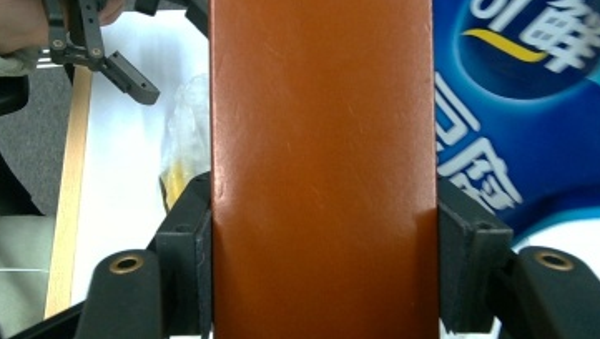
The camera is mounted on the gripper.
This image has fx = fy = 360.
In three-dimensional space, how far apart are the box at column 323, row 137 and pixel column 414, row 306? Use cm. 4.2 centimeters.
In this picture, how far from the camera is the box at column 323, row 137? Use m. 0.078 meters.
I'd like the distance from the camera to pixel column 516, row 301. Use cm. 6.6 centimeters.
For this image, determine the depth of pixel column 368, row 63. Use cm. 7.9 centimeters.
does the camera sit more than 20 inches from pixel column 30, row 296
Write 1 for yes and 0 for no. 0
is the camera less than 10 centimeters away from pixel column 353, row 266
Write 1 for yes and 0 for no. 1
